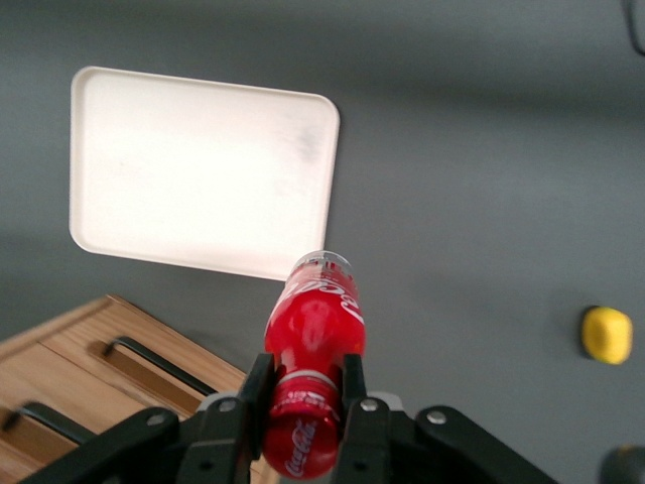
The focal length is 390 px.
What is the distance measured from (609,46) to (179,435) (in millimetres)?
654

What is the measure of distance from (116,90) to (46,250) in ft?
0.89

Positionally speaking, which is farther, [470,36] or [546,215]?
[546,215]

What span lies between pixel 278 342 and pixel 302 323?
0.52 inches

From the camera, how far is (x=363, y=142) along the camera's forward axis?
54.4cm

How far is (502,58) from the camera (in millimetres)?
516

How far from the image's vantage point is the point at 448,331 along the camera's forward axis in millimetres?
586

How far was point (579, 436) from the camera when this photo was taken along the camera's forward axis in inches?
23.87

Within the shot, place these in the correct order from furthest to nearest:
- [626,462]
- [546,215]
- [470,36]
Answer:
[626,462] > [546,215] > [470,36]

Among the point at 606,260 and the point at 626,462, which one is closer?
the point at 606,260

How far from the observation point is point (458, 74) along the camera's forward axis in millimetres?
522

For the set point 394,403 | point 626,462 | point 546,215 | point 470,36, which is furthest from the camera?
point 626,462

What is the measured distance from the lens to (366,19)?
1.692ft

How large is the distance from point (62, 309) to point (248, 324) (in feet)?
0.98

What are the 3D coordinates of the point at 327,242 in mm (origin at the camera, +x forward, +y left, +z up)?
(571, 0, 0)

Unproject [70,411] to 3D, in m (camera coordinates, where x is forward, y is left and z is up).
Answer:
(0.391, 0.262, -0.173)

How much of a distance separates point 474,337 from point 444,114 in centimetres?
33.0

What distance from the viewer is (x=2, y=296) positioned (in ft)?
2.01

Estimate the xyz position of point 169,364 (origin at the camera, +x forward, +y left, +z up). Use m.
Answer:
(0.481, 0.196, -0.152)

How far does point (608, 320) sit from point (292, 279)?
1.684 ft

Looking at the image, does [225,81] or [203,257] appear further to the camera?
[203,257]

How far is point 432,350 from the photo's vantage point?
0.59 m

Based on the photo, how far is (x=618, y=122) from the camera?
0.52m
